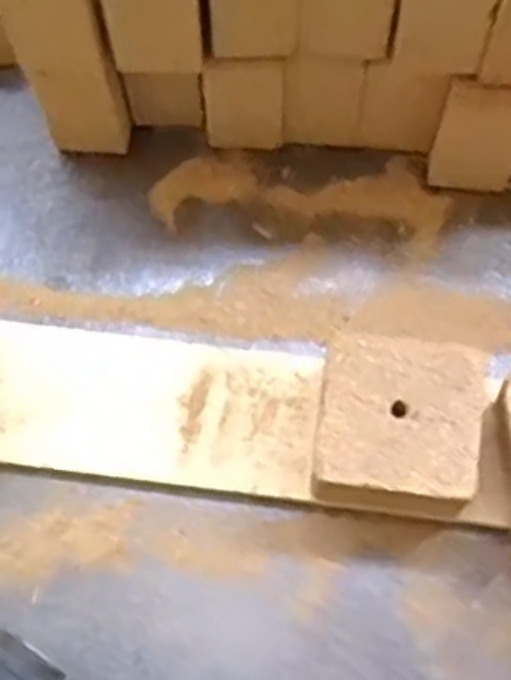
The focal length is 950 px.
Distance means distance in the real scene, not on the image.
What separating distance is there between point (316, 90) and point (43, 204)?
199 millimetres

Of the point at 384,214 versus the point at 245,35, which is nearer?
the point at 245,35

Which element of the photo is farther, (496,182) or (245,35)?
(496,182)

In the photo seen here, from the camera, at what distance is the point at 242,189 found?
25.39 inches

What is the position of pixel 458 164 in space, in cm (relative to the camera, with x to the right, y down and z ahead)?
(13.4, -11.5, 63.5)

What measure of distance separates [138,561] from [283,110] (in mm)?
301

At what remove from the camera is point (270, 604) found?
0.55 m

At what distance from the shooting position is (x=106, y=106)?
609mm

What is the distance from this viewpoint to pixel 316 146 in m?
0.66

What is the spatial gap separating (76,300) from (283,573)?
22.1 centimetres

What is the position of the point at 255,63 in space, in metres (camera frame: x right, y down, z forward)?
(0.000, -0.166, 0.581)

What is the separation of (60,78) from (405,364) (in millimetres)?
271

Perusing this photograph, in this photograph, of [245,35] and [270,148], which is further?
[270,148]

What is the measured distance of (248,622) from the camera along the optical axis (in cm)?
54.3

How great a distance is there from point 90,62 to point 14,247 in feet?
0.46

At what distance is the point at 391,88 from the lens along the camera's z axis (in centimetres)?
59.0

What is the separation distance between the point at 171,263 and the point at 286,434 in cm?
14.5

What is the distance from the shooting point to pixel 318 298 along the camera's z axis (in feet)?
2.04

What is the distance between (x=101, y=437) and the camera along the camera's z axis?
0.58 meters

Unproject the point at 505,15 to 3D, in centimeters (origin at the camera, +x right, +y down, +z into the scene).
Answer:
(13.4, -17.3, 51.9)

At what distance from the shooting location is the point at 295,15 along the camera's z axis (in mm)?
542
